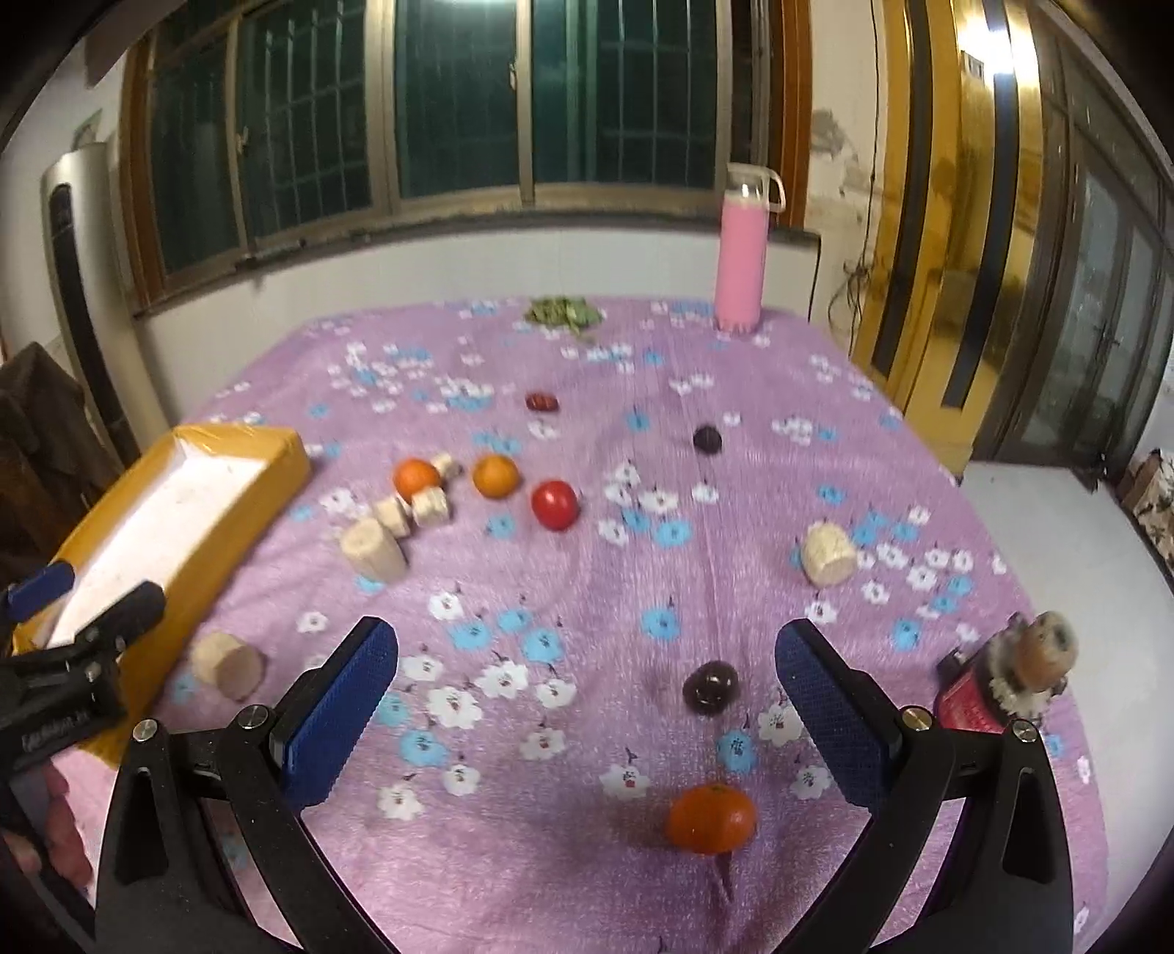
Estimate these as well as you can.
How wide is the tomato seen at (x=555, y=505) where the fingers would close on it (inches)? Roughly is fine. Spell it out.

One inch.

Let me check the distance from the tomato seen at (x=555, y=505) to the glossy tangerine seen at (x=710, y=819). [inches] Roughly is fine. Spell it out.

Eight inches.

Depth-wise, which is further back, the tomato seen at (x=555, y=505) or the glossy tangerine seen at (x=710, y=819)?

The tomato.

